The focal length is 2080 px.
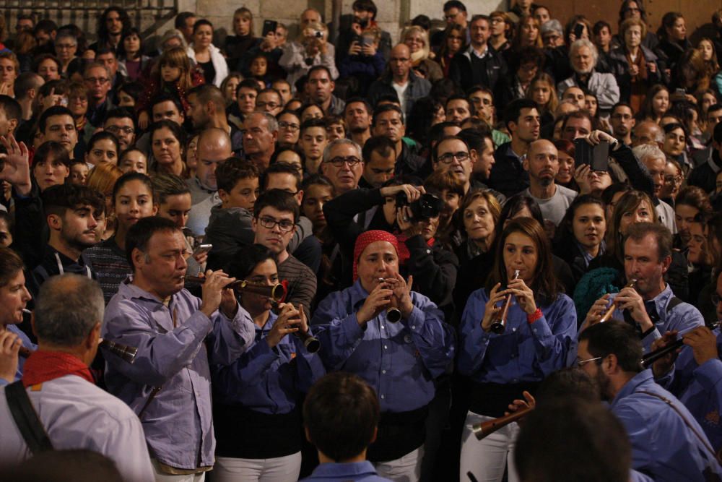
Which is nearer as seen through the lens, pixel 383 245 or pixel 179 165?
pixel 383 245

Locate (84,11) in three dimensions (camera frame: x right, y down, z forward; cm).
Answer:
(-367, -305, 2761)

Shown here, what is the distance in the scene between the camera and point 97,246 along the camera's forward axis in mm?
11117

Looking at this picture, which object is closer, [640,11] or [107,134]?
[107,134]

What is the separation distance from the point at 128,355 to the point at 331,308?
231 centimetres

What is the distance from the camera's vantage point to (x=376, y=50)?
23.8 metres

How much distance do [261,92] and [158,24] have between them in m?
8.80

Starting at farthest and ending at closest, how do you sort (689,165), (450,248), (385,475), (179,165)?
(689,165) > (179,165) > (450,248) > (385,475)

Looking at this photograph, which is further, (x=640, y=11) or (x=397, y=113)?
(x=640, y=11)

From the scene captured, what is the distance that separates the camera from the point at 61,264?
432 inches

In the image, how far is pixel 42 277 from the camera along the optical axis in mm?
10758

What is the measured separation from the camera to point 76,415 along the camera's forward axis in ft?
22.7

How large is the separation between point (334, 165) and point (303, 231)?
1.87 m

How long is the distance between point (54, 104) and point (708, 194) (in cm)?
552

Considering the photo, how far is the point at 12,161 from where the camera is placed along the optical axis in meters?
12.8

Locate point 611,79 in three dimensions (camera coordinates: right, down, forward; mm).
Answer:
(2773, -1788, 22969)

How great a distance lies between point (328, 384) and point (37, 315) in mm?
1086

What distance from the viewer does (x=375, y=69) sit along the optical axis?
77.3 ft

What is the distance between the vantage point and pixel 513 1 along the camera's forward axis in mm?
28078

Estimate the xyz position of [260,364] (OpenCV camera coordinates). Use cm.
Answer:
(-50, 61, 1023)

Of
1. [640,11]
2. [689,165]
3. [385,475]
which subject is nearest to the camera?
[385,475]

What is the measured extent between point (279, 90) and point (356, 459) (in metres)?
13.9

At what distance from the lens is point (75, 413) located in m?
6.93
